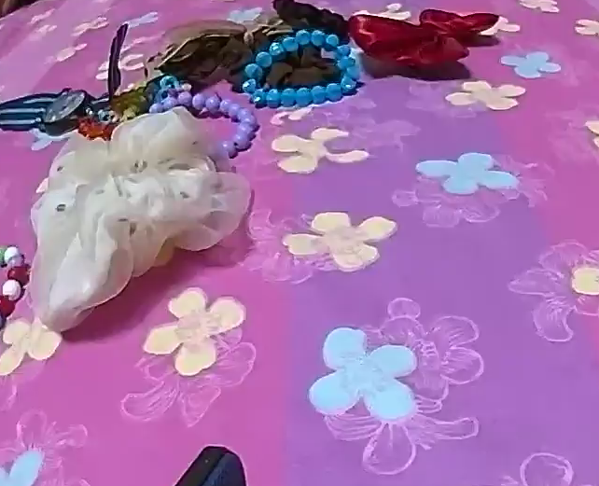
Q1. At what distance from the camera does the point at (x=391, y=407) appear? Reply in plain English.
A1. It's 7.0 in away.

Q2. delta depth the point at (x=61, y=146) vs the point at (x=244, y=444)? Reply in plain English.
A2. About 7.3 in further away.

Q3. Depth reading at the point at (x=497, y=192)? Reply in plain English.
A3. I'd say 9.7 in.

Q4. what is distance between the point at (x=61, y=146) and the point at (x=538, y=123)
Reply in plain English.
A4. Close to 11.8 in.

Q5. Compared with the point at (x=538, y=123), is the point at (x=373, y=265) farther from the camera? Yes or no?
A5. No.

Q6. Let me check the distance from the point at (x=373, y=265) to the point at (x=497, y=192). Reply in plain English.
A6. Roughly 2.8 in in a straight line.

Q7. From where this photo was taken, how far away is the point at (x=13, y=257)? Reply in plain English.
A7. It's about 10.7 in away.

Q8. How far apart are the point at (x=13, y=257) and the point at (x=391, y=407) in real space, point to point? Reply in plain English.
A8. Approximately 8.1 in.

